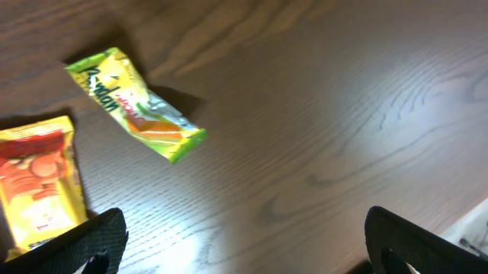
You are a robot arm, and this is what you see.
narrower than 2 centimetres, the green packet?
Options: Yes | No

No

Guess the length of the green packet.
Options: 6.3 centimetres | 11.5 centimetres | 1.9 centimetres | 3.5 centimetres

11.5 centimetres

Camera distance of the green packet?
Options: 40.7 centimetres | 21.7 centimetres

21.7 centimetres

